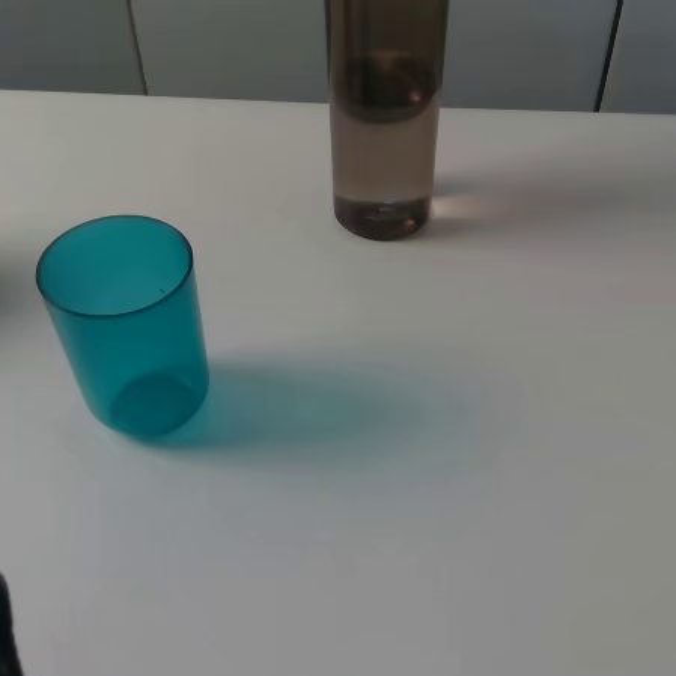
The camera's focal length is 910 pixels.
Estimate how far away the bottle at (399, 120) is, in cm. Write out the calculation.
Physical size ≈ 6.1 cm
Edge pixels: (330, 120), (437, 120)
Size in the image = 437 - 330 = 107 px
Depth = focal length × physical size / size in the image = 910 × 6.1 / 107 = 51.9 cm
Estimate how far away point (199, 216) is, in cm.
58.6
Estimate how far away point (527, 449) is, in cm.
46.4
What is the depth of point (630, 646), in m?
0.396
